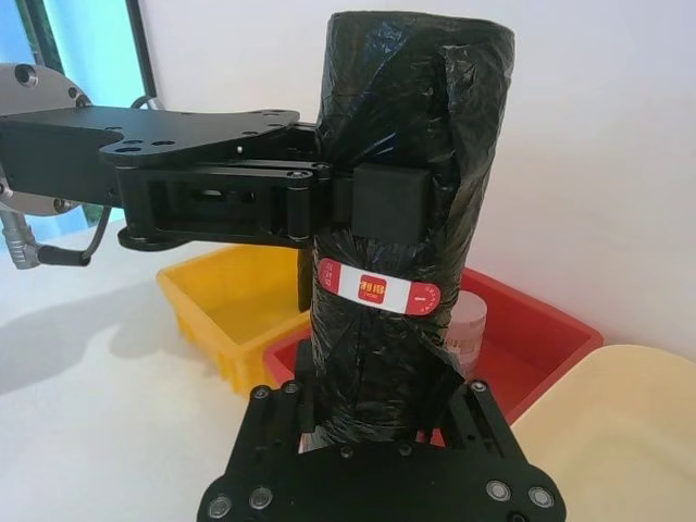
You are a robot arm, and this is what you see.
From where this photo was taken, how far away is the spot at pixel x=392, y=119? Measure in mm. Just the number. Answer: 100
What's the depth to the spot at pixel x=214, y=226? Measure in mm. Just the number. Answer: 109
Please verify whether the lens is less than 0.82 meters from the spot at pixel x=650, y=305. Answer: yes
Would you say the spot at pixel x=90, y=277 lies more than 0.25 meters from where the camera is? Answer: yes
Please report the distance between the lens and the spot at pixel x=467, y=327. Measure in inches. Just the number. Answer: 14.4
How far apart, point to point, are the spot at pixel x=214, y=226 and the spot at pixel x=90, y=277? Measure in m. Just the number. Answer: 0.565
